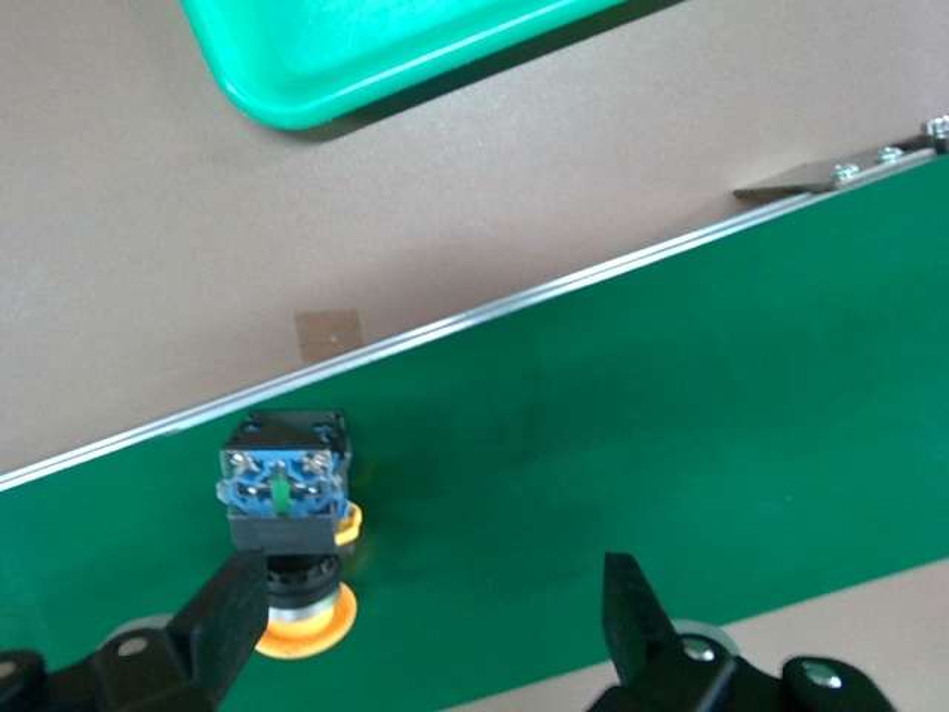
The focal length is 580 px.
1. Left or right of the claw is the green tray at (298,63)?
In this image, the green tray at (298,63) sits on the gripper's left.
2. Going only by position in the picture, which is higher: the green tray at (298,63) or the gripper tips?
The green tray at (298,63) is higher in the picture.
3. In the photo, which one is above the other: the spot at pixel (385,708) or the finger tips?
The finger tips appear above the spot at pixel (385,708) in the photo.
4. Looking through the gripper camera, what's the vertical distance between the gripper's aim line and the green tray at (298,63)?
Measured in the wrist cam image, the green tray at (298,63)'s vertical distance from the end effector's aim line is 170 millimetres up.
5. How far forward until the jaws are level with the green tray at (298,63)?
The gripper's remaining advance to be level with the green tray at (298,63) is 87 millimetres.
